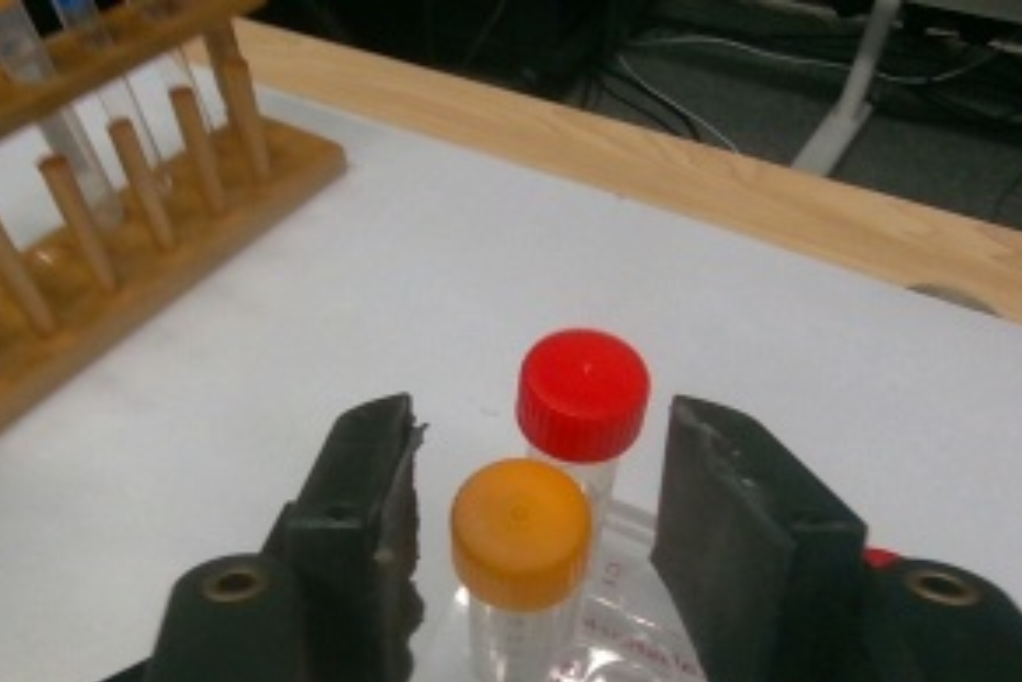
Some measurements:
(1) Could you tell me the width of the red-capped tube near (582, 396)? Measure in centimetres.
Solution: 2.0
